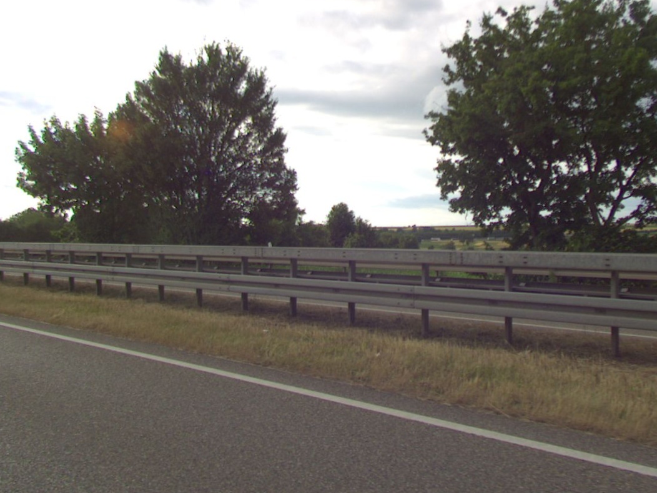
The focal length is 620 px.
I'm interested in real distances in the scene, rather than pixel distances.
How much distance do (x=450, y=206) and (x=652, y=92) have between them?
7.93 meters

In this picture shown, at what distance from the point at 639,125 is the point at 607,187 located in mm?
1983

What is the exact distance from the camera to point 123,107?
3348 cm

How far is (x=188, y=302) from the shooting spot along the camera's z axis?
13223mm

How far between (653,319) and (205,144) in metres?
25.3

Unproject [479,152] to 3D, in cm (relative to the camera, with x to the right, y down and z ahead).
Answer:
(553, -338, 2267)

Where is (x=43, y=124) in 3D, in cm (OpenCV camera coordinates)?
(-1731, -724, 3774)

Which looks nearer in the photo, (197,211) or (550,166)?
(550,166)

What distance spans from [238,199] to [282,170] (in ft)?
14.9

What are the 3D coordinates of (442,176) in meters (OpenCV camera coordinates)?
(4.39, -2.64, 23.88)

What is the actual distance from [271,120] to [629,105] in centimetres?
1866

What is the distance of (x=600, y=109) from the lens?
20.9m

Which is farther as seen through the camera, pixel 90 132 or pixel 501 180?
pixel 90 132

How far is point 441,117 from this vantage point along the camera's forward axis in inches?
751

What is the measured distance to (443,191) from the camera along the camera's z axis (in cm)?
2417

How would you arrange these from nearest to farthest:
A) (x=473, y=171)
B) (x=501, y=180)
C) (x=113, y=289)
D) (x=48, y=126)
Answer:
1. (x=113, y=289)
2. (x=501, y=180)
3. (x=473, y=171)
4. (x=48, y=126)

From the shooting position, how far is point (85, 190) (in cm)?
3596

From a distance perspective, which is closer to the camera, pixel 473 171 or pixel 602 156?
pixel 602 156

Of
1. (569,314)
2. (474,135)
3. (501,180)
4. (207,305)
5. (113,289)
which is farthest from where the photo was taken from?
(501,180)

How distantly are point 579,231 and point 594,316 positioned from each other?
1567 centimetres

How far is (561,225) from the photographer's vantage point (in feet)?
70.4

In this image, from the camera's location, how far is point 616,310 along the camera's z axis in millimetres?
6985

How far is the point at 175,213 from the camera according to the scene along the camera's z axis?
109 ft
